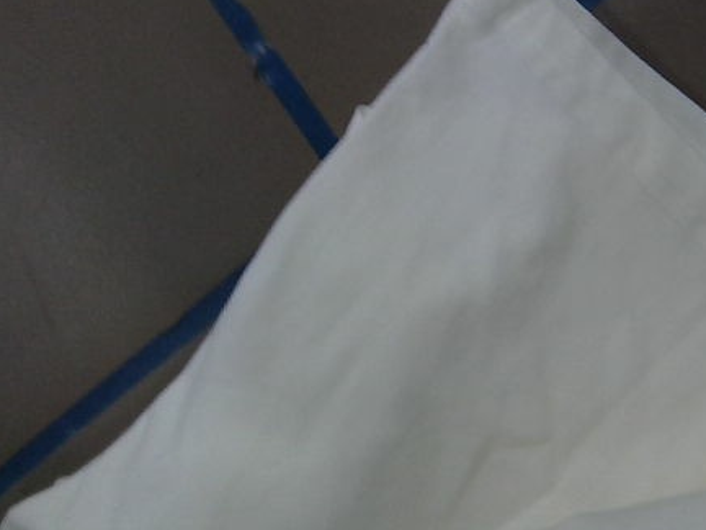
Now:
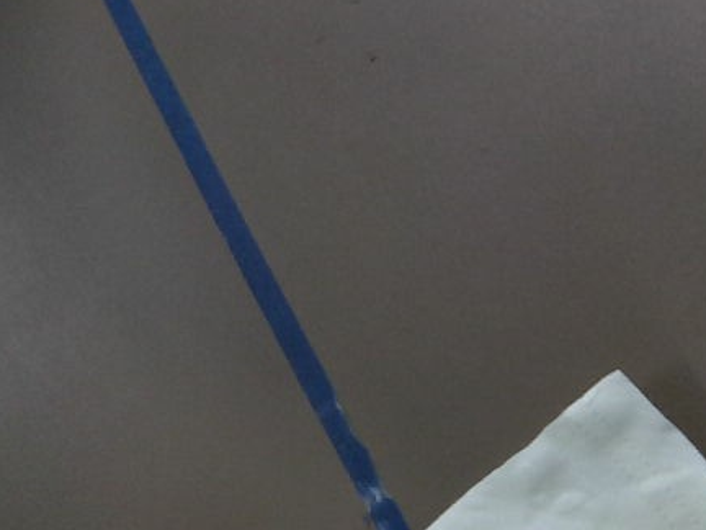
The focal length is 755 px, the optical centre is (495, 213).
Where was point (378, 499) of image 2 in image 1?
[263, 53]
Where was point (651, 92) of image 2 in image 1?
out of view
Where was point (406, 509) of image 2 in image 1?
[285, 54]
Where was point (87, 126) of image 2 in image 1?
out of view
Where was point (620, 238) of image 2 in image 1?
out of view
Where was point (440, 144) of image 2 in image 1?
out of view
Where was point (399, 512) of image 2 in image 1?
[280, 59]
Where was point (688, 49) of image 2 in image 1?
out of view
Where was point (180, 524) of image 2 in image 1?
[100, 115]
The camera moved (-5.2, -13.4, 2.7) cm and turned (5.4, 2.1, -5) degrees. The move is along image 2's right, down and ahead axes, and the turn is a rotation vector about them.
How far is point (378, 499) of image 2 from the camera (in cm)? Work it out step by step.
Same point in image 1: (263, 53)
Lens distortion: small
With the camera's turn undone = (263, 53) rotated by (-5.4, -2.1, 5) degrees = (248, 104)
Shift in y = 104 - 499 = -395 px
Pixels from centre = 104 - 213 = -109 px
Depth = (focal length × move down - pixels from centre × move ahead) / shift = (755 × (-13.4) - (-109) × 2.7) / (-395) = (-10117 - (-294.3)) / (-395) = -9822.7 / (-395) = 24.9 cm
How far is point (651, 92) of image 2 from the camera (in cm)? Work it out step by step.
Same point in image 1: out of view, so can't triangulate
Depth ≈ 23.5 cm
